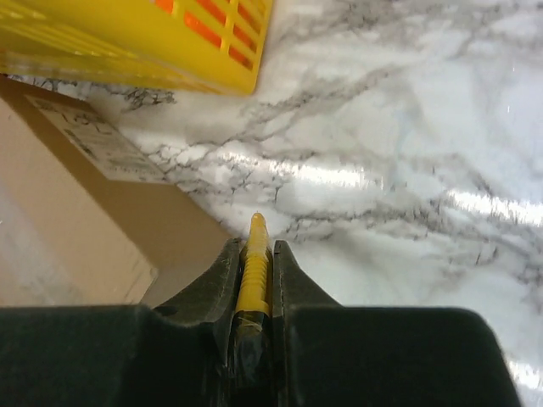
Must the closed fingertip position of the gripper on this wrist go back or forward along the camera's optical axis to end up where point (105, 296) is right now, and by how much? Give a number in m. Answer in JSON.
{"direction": "forward", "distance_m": 0.055}

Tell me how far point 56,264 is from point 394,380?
252 mm

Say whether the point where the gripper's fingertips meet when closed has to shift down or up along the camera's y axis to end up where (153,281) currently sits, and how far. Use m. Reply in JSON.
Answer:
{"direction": "down", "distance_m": 0.024}

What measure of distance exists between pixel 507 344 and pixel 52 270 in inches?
11.84

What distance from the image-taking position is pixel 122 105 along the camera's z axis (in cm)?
34.7

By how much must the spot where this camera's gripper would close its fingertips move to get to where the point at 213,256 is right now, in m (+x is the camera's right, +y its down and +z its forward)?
(-0.037, 0.017, 0.089)

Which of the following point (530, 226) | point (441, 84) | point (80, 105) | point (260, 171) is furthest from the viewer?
point (80, 105)

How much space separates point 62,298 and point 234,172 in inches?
6.16

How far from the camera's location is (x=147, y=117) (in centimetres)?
33.2

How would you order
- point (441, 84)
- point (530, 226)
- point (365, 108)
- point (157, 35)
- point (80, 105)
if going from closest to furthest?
point (157, 35), point (530, 226), point (441, 84), point (365, 108), point (80, 105)

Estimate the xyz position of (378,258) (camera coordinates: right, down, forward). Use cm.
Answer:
(7.5, 3.8, 23.7)

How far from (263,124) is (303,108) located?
36mm

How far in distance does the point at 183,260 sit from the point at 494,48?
238mm

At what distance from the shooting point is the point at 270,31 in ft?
0.91

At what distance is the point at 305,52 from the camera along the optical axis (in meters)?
0.26

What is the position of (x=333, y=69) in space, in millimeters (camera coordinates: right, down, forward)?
(46, -104, 253)

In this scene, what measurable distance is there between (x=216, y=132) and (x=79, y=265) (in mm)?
152

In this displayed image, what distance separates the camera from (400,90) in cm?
23.3

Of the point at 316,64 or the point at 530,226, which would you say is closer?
the point at 530,226

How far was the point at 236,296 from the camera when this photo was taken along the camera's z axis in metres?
0.10

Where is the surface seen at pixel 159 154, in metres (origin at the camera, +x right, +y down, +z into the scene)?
(-0.112, -0.049, 0.325)

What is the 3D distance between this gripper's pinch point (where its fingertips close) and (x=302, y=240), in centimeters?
11.6

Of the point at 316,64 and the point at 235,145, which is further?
the point at 235,145

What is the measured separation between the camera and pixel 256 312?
0.09 m

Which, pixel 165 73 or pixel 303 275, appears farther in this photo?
pixel 165 73

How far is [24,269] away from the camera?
0.24 m

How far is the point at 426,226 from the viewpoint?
0.22 meters
